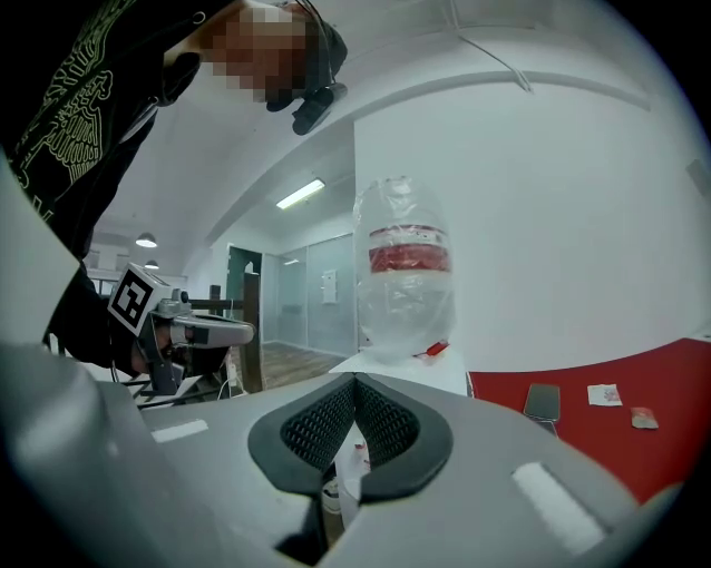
camera range to the point at (330, 255):
3.3m
foreground pick, the point at (327, 265) vs the point at (289, 290):
the point at (327, 265)
the point at (466, 274) distance from lens:
0.5m
depth separation the point at (375, 431) to the point at (366, 268):
0.3m
d(the point at (275, 222), the point at (375, 431)):
4.6m
the point at (275, 222) range from camera:
3.9m
point-to-point distance the point at (327, 265)–the point at (366, 268):
3.1m
the point at (330, 255) to the point at (466, 274) straight line:
3.0m
